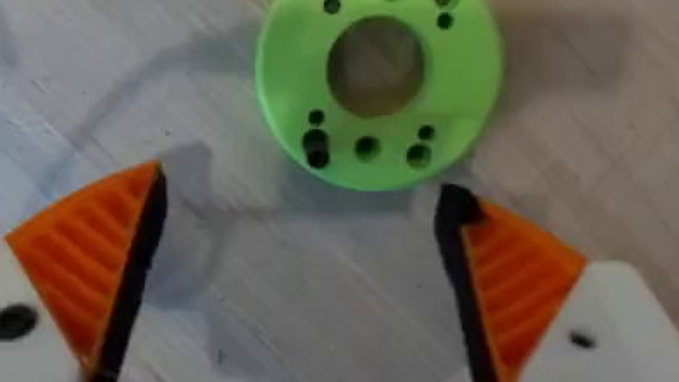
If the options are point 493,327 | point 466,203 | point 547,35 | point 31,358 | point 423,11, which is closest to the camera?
point 31,358

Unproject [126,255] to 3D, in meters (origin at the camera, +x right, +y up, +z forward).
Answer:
(-0.059, -0.018, 0.172)

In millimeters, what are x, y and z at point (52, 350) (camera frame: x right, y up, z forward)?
(-66, -37, 143)

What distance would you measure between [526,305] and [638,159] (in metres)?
0.118

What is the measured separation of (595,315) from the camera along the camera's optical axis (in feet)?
0.538

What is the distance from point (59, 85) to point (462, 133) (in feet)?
0.500

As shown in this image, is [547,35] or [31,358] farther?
[547,35]

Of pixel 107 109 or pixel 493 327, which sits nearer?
pixel 493 327

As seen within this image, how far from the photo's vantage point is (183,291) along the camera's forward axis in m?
0.255

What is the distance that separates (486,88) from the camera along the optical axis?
226mm

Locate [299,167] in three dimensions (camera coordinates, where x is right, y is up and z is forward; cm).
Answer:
(-1.6, 0.9, 24.7)

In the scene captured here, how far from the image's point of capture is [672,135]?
0.255 m

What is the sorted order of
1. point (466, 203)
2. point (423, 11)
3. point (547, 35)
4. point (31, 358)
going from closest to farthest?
point (31, 358), point (466, 203), point (423, 11), point (547, 35)

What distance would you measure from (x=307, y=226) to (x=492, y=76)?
0.090 meters

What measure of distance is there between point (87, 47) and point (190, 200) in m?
0.071

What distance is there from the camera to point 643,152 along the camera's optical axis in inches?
10.07

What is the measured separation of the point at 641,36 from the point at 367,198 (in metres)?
0.120

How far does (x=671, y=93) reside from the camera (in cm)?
25.1

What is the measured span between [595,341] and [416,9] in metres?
0.121

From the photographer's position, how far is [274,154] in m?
0.245

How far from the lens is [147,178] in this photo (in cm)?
18.7

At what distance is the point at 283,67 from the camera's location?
0.723 feet

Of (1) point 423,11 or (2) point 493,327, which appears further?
(1) point 423,11
